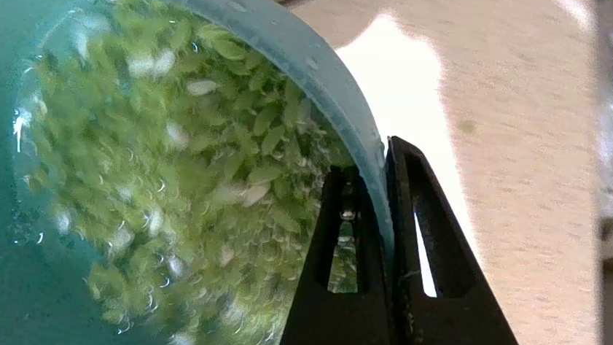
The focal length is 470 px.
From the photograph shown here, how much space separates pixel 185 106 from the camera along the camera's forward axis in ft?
0.480

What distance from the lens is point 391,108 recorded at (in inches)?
12.17

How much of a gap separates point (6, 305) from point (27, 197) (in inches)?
1.40

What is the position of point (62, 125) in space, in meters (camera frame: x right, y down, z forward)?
(-0.079, -0.015, 0.157)

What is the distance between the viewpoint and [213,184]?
15.2 centimetres

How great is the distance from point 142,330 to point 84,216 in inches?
1.76

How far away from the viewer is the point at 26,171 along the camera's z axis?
16.3 centimetres

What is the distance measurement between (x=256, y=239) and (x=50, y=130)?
7.6cm

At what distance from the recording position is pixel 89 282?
171 millimetres

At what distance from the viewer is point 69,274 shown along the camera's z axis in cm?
17.1

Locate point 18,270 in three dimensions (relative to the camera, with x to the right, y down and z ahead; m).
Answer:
(-0.096, 0.033, 0.162)

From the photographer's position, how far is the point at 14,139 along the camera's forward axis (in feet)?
0.521

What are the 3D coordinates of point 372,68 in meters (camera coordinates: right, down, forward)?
(0.044, -0.068, 0.306)

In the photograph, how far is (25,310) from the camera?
15.9 centimetres

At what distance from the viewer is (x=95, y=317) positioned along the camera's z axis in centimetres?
16.9
